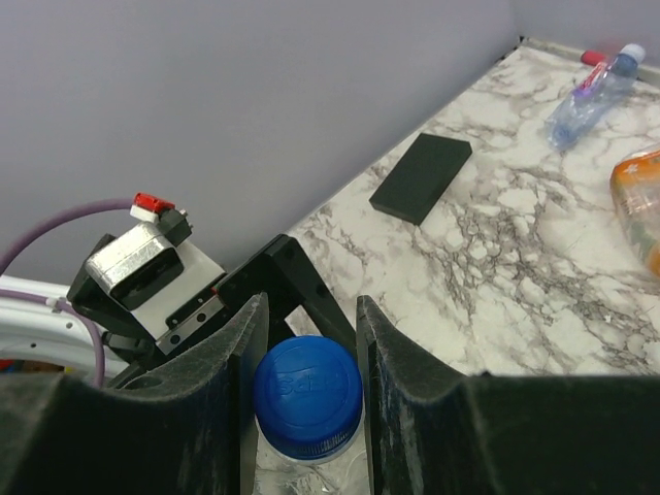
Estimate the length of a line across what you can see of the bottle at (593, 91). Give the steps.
True size ≈ 5.4 cm
Edge pixels: (583, 81), (609, 108)
Size in pixels = √((609 - 583)² + (108 - 81)²) = 37 px
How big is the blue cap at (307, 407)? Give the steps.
True size ≈ 3.1 cm
Edge pixels: (307, 336), (307, 459)
Size in pixels = 459 - 336 = 123 px
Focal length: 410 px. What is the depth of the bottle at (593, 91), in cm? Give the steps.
Distance = focal length · true size / size in pixels = 410 · 5.4 / 37 = 59.8 cm
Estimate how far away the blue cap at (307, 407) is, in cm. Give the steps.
Distance = focal length · true size / size in pixels = 410 · 3.1 / 123 = 10.3 cm
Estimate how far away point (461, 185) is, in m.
0.638
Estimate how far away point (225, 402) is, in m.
0.082
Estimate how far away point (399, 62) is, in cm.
72.2
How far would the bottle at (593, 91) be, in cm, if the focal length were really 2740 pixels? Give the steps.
Distance = focal length · true size / size in pixels = 2740 · 5.4 / 37 = 399.9 cm
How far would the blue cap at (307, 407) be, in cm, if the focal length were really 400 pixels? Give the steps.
Distance = focal length · true size / size in pixels = 400 · 3.1 / 123 = 10.1 cm
